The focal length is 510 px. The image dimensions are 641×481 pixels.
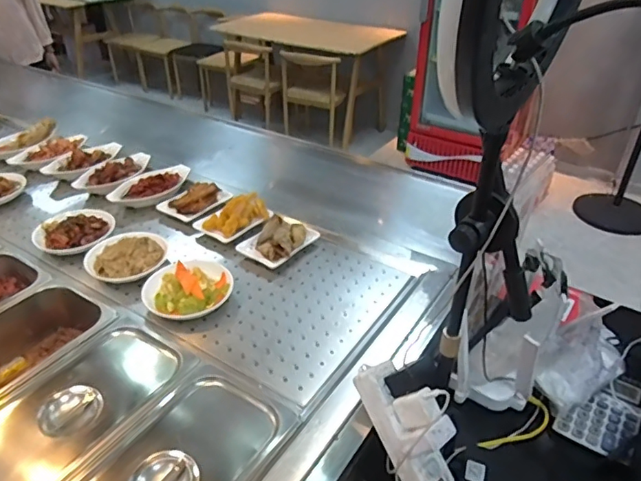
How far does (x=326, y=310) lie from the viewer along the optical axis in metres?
0.85

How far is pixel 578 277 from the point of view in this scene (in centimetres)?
257.5

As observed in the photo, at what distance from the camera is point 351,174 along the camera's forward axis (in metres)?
1.34

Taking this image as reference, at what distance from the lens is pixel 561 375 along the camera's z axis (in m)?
0.78

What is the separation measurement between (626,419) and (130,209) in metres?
0.99

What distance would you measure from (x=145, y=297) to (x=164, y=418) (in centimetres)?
24.2

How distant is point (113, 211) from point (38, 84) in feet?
5.46

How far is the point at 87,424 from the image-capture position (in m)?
0.67

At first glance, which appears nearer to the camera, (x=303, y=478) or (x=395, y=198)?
(x=303, y=478)

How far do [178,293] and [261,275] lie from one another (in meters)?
0.15

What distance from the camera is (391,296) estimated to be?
0.87 metres

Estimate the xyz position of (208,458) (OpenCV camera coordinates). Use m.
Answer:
(-0.136, 0.266, 0.618)

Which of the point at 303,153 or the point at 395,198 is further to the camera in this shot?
the point at 303,153

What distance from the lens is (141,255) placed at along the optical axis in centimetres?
91.0

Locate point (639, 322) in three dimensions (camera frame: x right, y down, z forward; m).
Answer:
(0.594, 0.153, 0.945)

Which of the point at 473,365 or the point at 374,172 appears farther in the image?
the point at 374,172

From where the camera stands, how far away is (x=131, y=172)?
1.20m

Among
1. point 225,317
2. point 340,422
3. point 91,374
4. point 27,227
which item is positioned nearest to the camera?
point 340,422

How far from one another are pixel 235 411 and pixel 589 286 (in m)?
2.36

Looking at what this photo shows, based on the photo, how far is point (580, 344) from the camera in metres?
0.76

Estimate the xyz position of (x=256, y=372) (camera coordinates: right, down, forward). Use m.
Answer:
(-0.092, 0.190, 0.727)

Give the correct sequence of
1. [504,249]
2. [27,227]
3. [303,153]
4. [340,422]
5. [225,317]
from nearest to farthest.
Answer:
1. [504,249]
2. [340,422]
3. [225,317]
4. [27,227]
5. [303,153]

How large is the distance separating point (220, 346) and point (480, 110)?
1.793ft
